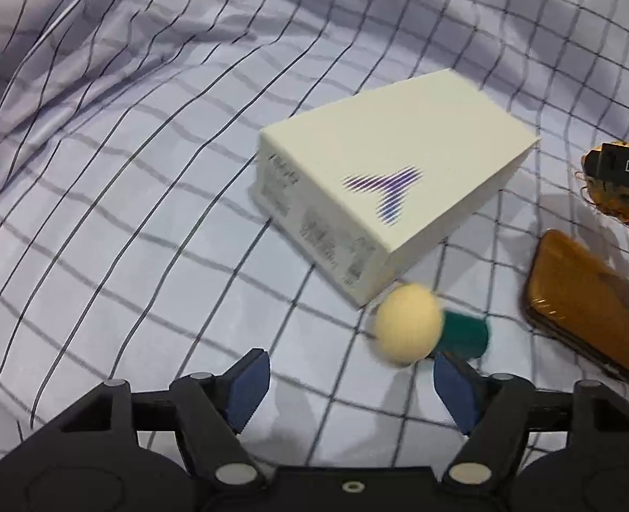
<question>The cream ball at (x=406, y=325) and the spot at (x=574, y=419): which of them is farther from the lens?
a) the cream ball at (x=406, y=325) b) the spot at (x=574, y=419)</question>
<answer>a)</answer>
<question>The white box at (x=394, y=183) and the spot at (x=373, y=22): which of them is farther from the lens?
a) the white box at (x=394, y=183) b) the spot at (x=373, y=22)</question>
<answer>b)</answer>
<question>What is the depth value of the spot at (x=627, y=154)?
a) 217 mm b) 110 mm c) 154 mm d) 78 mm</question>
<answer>c)</answer>
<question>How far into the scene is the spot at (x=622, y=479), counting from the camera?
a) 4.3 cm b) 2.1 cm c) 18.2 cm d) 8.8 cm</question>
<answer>a)</answer>
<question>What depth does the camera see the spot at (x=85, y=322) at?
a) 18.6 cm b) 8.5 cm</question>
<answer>a)</answer>
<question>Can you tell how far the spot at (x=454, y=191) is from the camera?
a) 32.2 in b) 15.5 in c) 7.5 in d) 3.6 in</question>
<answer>c)</answer>
